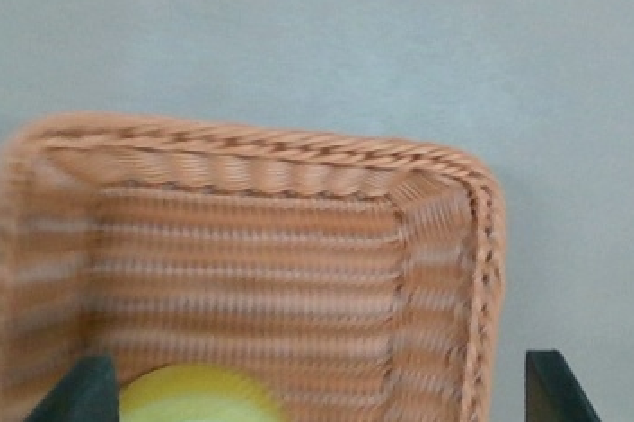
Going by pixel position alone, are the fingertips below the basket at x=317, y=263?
yes
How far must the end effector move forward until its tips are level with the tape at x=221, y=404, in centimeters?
17.1 cm
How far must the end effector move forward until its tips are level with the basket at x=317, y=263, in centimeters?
22.2 cm
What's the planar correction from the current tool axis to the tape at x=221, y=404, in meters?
left by 0.060 m, then down by 0.107 m
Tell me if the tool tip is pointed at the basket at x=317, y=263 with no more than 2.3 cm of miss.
no
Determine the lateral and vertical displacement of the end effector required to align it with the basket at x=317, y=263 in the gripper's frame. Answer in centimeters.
left by 1.5 cm, then down by 5.1 cm
